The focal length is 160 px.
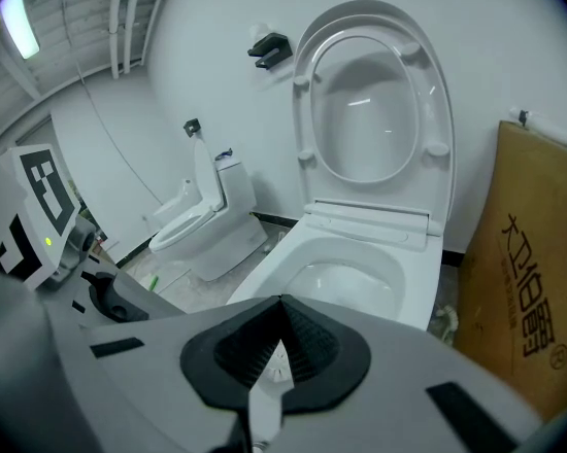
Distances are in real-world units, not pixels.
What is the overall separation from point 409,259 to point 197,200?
1.89 metres

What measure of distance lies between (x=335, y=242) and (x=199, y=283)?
1042 mm

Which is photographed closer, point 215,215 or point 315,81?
point 315,81

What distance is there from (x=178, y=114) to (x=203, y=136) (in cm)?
59.4

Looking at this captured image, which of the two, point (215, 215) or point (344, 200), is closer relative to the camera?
point (344, 200)

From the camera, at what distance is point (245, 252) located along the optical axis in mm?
1099

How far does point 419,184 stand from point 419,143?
8.5cm

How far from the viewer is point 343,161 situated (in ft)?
1.26

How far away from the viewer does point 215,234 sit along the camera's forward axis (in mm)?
896

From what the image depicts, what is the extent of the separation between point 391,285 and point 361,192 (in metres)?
0.23

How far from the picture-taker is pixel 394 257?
279 millimetres

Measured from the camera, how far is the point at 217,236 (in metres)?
0.91

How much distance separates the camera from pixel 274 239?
118.2 cm

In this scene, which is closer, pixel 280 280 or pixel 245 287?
pixel 245 287

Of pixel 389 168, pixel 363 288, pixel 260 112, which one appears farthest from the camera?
pixel 260 112

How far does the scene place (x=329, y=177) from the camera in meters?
0.39

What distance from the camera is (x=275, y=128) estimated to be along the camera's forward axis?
771 mm

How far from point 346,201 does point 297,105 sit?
28.7cm

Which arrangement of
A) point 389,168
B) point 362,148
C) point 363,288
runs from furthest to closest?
1. point 363,288
2. point 362,148
3. point 389,168

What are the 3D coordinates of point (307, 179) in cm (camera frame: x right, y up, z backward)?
(7.2, 13.9, -44.6)

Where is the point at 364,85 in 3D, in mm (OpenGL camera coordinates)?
(194, 332, -266)

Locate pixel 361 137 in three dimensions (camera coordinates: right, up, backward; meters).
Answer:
(0.195, 0.221, -0.332)

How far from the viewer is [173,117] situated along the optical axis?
146.2 centimetres
